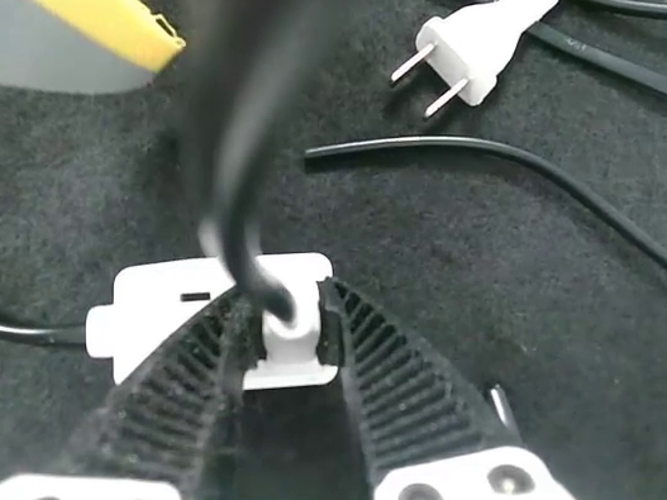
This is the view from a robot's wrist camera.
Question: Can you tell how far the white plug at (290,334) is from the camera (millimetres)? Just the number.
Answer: 121

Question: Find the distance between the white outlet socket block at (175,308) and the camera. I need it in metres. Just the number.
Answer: 0.124

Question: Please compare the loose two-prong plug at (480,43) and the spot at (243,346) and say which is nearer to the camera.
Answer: spot at (243,346)

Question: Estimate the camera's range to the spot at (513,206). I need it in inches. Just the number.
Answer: 6.0

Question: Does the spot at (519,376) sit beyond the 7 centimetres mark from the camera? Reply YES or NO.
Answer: YES

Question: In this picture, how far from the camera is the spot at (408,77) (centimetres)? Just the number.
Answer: 15.4

